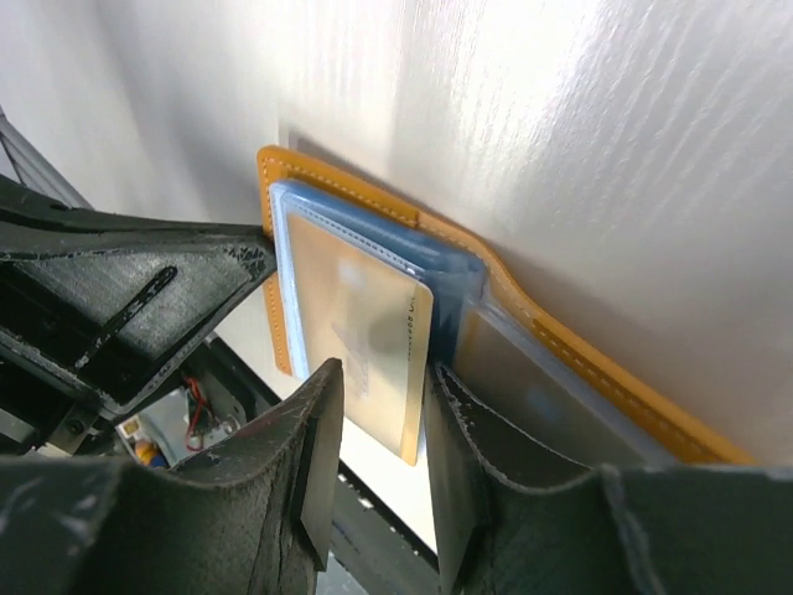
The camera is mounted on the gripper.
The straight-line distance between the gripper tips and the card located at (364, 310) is 0.020 m.
